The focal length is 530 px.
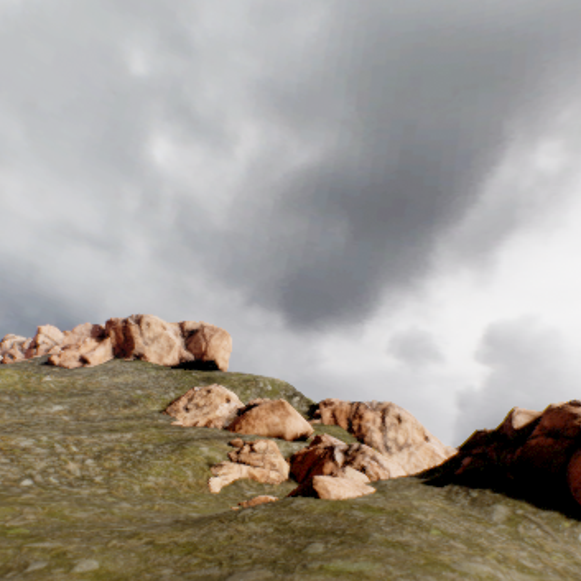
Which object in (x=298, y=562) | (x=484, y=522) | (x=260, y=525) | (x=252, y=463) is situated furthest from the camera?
(x=252, y=463)

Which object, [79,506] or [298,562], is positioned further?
[79,506]

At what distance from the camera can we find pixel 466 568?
14142 mm

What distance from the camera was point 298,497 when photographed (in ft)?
71.8

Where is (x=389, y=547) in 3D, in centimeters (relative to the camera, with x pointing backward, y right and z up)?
(-1541, 306, -808)

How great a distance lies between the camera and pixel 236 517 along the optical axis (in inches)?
796

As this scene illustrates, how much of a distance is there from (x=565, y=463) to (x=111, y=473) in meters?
29.6

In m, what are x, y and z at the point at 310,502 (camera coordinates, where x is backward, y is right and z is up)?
(-21.12, 0.82, -9.13)

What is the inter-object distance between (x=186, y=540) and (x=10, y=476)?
71.2 ft

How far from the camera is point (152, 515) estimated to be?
25.6m

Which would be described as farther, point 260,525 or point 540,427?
point 540,427

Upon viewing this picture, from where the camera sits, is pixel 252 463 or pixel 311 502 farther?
pixel 252 463

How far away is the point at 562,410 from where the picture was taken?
2497 centimetres

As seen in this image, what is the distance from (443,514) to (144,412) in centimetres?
5380

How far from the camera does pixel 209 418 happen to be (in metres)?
62.8

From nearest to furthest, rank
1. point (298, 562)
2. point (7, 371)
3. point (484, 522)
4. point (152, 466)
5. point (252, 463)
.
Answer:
point (298, 562), point (484, 522), point (152, 466), point (252, 463), point (7, 371)

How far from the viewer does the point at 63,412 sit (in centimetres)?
6193

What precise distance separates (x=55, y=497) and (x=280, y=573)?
2142cm

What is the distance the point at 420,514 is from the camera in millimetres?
19871

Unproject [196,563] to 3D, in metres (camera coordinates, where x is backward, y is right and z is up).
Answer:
(-15.45, -3.00, -8.81)

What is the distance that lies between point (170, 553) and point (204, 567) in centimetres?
217

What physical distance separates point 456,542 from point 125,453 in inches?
1260

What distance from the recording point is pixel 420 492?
23.8 m
